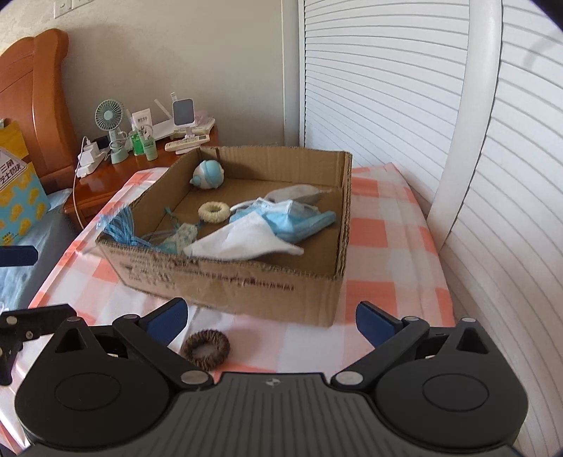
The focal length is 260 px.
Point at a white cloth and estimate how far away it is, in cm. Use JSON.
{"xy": [243, 241], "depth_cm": 25.2}
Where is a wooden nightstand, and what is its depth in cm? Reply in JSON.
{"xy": [102, 183], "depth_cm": 63.0}
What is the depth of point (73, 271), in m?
0.309
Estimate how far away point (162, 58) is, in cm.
70.5
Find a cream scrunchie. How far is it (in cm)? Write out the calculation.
Pixel: (213, 212)
Endpoints: (197, 212), (231, 212)
Apparent span = 231 − 197 = 34 px
True span ≈ 4.4 cm
Distance = focal length × true span ÷ apparent span = 260 × 4.4 ÷ 34 = 33.6 cm
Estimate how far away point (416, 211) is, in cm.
36.8
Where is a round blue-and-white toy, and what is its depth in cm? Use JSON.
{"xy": [209, 175], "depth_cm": 38.4}
